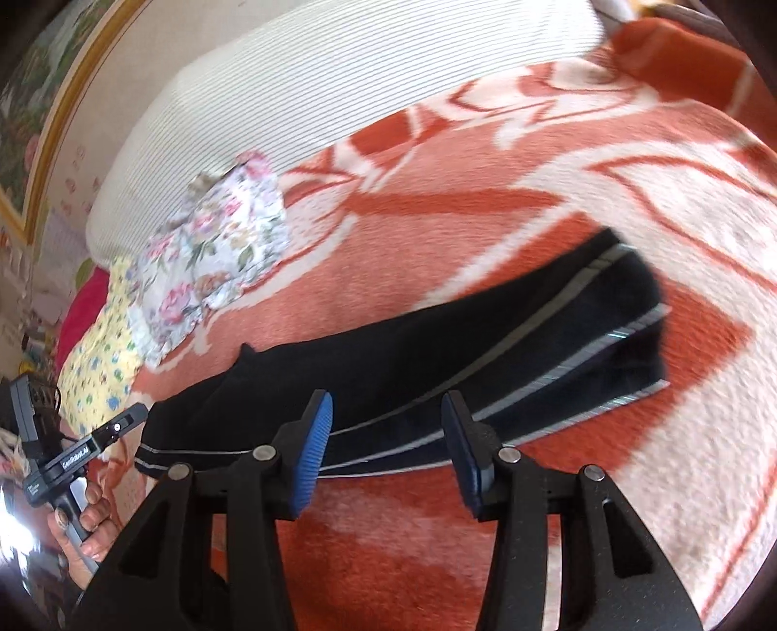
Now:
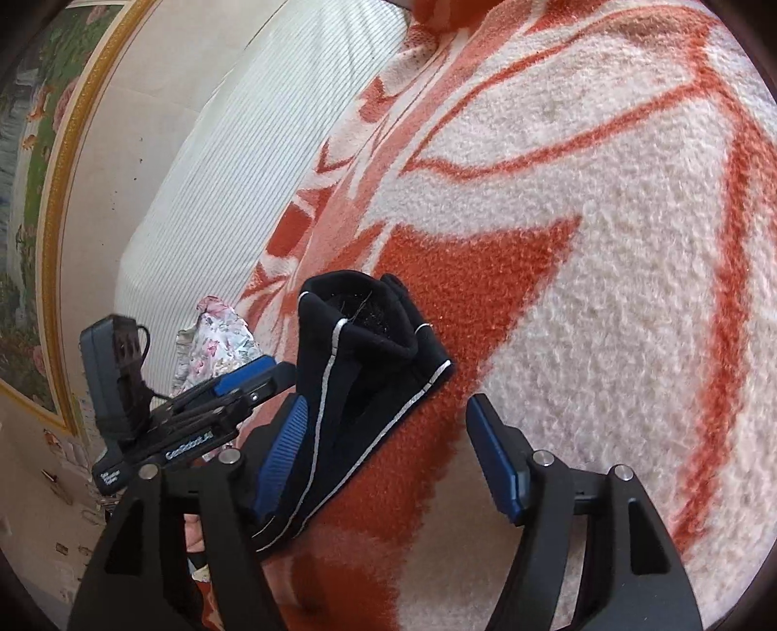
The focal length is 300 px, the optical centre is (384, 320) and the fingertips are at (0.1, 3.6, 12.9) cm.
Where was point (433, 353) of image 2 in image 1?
[659, 367]
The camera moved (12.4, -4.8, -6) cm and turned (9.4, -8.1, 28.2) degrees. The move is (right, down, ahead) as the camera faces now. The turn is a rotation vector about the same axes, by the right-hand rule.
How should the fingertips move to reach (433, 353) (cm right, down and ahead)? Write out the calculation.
Same point in image 1: (659, 367)
Lens distortion: too large to triangulate
Depth: about 14.0 cm
Right of the camera = (x - centre x) * depth / focal length = (433 - 384) * 14.0 / 300 = 2.3 cm
Down from the camera = (y - centre y) * depth / focal length = (353 - 320) * 14.0 / 300 = 1.5 cm
Offset = (right, down, depth) - fingertips = (2.3, 1.5, 14.0) - (0.1, 3.6, 12.9) = (2.2, -2.1, 1.1) cm
Is that point where the fingertips would close? no
